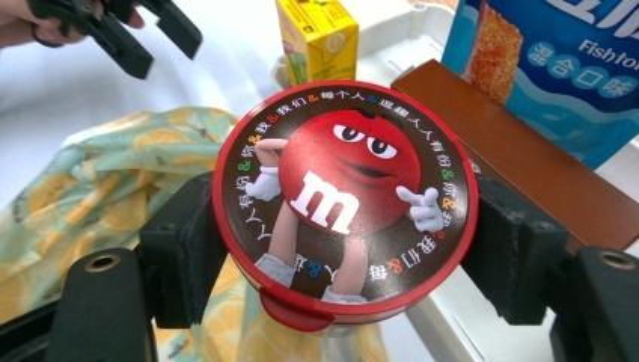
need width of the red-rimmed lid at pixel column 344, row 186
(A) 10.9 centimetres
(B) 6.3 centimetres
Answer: (B) 6.3 centimetres
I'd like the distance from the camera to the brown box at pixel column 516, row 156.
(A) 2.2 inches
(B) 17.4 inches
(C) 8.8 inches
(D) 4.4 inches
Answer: (C) 8.8 inches
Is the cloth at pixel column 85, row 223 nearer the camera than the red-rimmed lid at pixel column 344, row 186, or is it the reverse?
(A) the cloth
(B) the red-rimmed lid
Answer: (B) the red-rimmed lid
